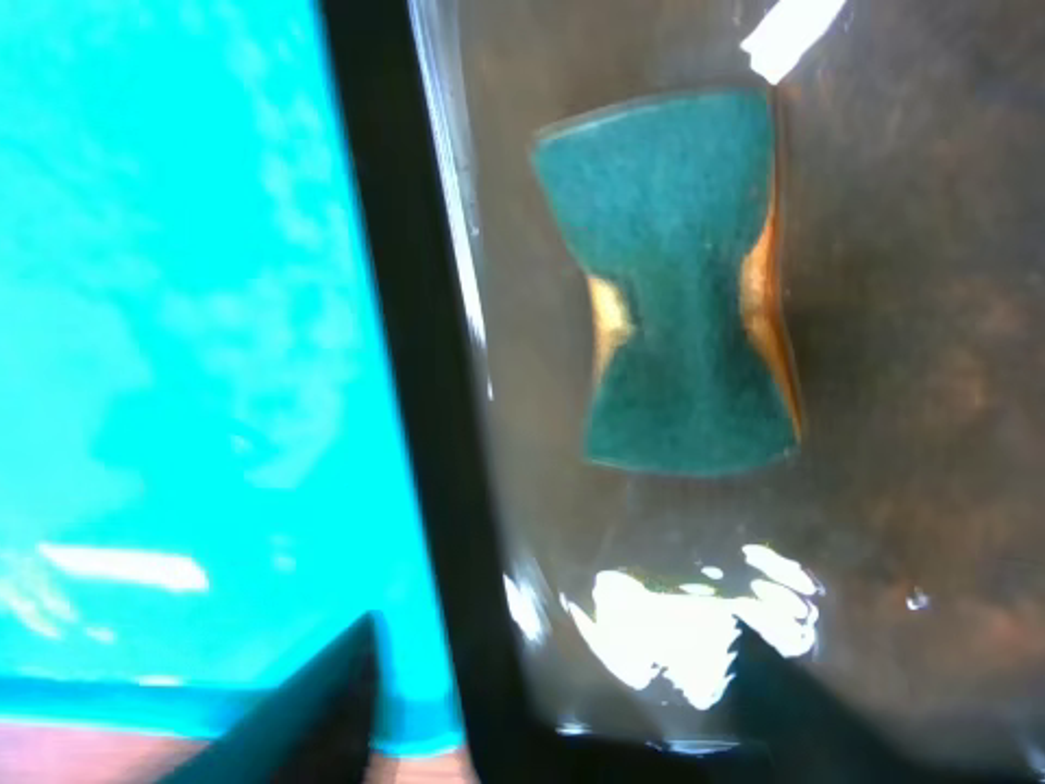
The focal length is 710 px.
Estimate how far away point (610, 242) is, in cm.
17.9
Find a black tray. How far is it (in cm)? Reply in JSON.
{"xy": [406, 327], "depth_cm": 19.3}
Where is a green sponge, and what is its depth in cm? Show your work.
Position in the image: (684, 284)
Endpoints: (647, 101), (701, 476)
Span in the image = √((701 - 647)² + (476 - 101)²) = 379 px
Physical span ≈ 9.6 cm
Depth = focal length × physical span / span in the image = 710 × 9.6 / 379 = 18.0 cm
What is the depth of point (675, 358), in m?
0.185
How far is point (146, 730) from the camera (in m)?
0.328
